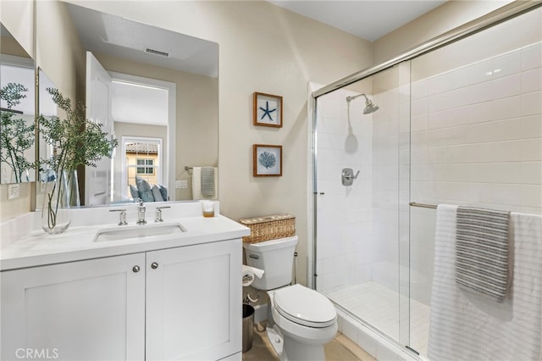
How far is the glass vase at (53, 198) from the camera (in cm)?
131.8
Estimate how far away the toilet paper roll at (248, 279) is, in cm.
165.2
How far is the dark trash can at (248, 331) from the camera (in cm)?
175.7
